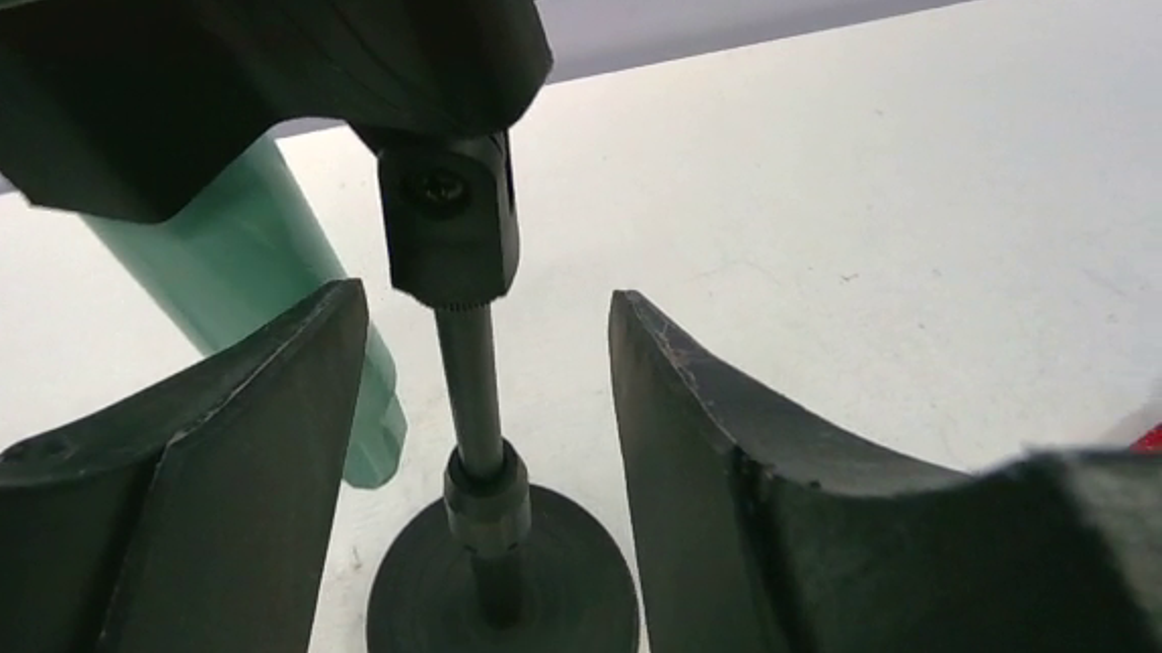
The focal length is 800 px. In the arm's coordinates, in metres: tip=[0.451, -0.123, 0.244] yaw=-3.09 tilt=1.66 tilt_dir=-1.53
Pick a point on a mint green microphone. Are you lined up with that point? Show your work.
Mint green microphone: at (250, 244)
Going straight down, the gripper lands at: (482, 303)
Offset right in the image: about -0.037 m
Offset up in the image: about -0.004 m
Image right, in the arm's axes = (cos(yaw), sin(yaw)) = (cos(-3.09), sin(-3.09)) = (-0.999, -0.052)
Image up, in the arm's axes = (-sin(yaw), cos(yaw)) = (0.052, -0.999)
Move = offset right * image right + offset up * image up = -0.037 * (-0.999, -0.052) + (-0.004) * (0.052, -0.999) = (0.037, 0.006) m
Target = tip + move = (0.451, -0.123) + (0.037, 0.006) = (0.488, -0.117) m
Distance to move = sqrt(0.037^2 + 0.006^2) = 0.037 m
Lined up (within 0.02 m)? 0.037 >= 0.02, so no
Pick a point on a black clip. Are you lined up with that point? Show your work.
Black clip: at (270, 21)
Going straight down, the gripper lands at: (482, 303)
Offset right in the image: about -0.021 m
Offset up in the image: about -0.011 m (measured parallel to the ground, though from here the point appears above the landing spot)
Image right, in the arm's axes = (cos(yaw), sin(yaw)) = (cos(-3.09), sin(-3.09)) = (-0.999, -0.052)
Image up, in the arm's axes = (-sin(yaw), cos(yaw)) = (0.052, -0.999)
Move = offset right * image right + offset up * image up = -0.021 * (-0.999, -0.052) + (-0.011) * (0.052, -0.999) = (0.020, 0.012) m
Target = tip + move = (0.451, -0.123) + (0.020, 0.012) = (0.471, -0.111) m
Distance to move = sqrt(0.020^2 + 0.012^2) = 0.023 m
Lined up (within 0.02 m)? 0.023 >= 0.02, so no
